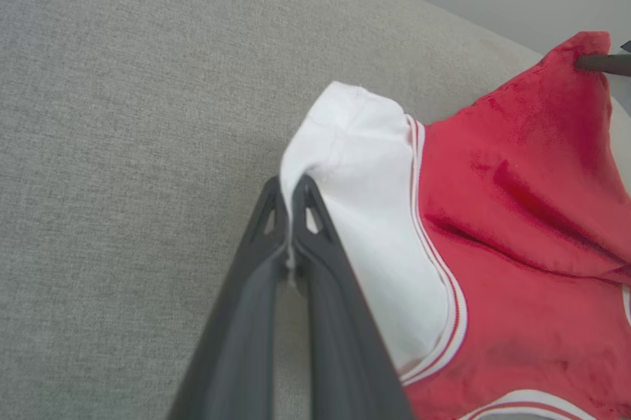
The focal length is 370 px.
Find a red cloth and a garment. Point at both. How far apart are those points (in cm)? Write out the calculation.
Red cloth: pixel (538, 233), depth ~ 28.9 cm
Garment: pixel (552, 319), depth ~ 26.3 cm
Offset in the image plane ~ 6.0 cm
Depth offset = 28.9 - 26.3 = 2.6 cm
Total distance = sqrt(offset in the image plane**2 + depth offset**2) = sqrt(6.0**2 + 2.6**2) = 6.5 cm
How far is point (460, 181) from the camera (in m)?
0.276
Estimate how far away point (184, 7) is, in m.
0.262
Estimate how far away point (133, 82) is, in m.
0.218
